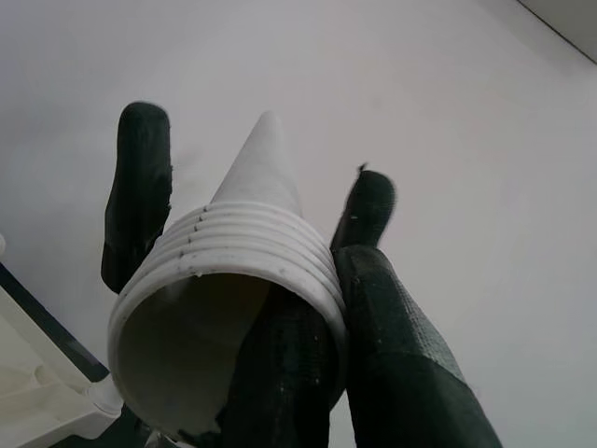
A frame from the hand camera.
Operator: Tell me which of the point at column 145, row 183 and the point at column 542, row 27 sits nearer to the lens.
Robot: point at column 145, row 183
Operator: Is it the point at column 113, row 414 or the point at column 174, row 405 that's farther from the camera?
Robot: point at column 113, row 414
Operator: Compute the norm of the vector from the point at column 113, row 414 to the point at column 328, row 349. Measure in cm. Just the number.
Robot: 54.0
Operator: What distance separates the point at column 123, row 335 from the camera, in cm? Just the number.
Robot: 7.6
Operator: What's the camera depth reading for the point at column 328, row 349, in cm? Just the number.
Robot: 6.5
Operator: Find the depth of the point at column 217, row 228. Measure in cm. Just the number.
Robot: 7.2
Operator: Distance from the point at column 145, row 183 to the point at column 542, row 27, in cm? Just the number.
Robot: 103.3
